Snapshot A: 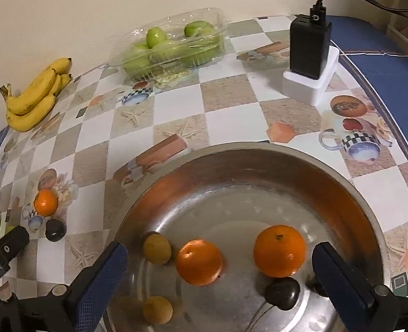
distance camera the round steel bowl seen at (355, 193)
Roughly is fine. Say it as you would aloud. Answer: One hundred forty-two millimetres.
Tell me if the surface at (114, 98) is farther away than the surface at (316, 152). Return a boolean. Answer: True
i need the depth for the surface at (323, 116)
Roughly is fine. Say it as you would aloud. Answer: Two hundred twenty-four millimetres.
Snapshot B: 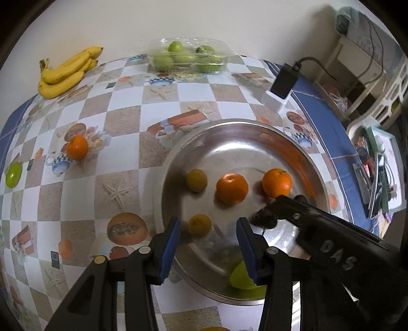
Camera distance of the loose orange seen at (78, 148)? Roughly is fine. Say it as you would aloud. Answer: One hundred sixty-three millimetres.
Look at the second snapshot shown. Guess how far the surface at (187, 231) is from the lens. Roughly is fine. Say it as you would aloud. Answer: One hundred sixty-nine millimetres.
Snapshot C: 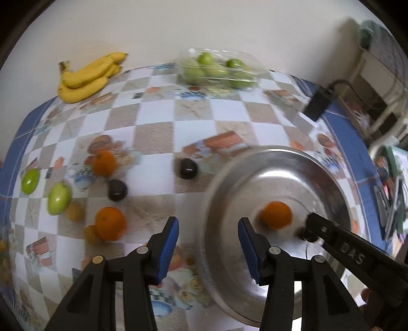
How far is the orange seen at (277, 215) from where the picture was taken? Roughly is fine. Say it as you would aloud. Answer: One hundred sixty-one millimetres.
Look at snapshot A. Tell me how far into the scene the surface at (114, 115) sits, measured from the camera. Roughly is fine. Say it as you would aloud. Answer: Three hundred five millimetres.
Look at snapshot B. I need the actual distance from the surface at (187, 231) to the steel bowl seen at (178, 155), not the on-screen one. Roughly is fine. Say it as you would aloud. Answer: Eighty-seven millimetres.
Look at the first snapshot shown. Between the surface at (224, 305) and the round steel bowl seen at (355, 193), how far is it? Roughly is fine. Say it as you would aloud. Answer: One hundred forty-two millimetres.
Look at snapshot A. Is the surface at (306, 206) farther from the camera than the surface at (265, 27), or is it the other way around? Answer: The surface at (265, 27).
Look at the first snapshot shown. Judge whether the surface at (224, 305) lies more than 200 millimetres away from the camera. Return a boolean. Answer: False
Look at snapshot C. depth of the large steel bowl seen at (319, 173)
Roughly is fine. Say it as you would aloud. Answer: One hundred ninety-seven millimetres.
